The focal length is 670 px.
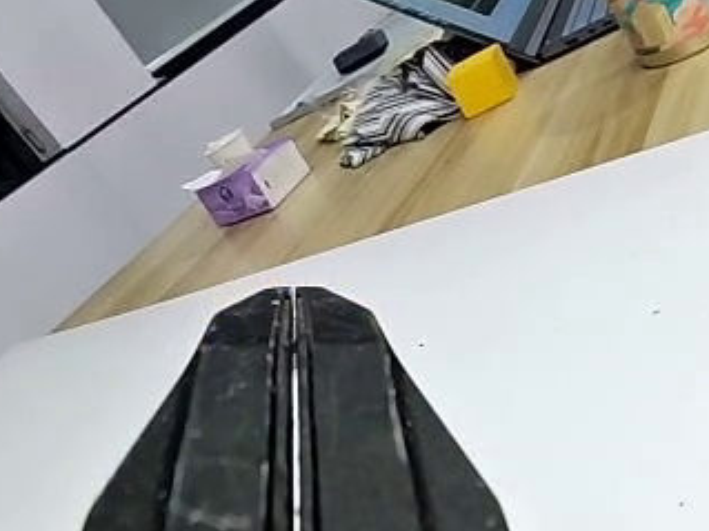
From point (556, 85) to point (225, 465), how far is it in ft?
2.04

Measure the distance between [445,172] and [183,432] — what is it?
1.852 ft

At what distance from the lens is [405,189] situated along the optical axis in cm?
62.8

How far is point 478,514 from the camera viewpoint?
0.204 ft

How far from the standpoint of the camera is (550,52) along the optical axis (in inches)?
27.63

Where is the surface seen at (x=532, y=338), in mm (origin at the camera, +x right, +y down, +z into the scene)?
(80, 34, 318)

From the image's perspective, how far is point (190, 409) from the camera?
2.66 inches

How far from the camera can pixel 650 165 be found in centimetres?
39.0

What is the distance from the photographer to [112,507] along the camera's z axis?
2.35 inches

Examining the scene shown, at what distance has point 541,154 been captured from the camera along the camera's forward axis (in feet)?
1.74

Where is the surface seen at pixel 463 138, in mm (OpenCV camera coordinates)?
(102, -120, 661)

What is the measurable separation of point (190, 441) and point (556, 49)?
2.313ft

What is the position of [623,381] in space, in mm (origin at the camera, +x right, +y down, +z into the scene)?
(100, 44, 266)

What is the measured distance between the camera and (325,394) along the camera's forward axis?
0.231 ft

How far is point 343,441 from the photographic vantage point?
2.59 inches
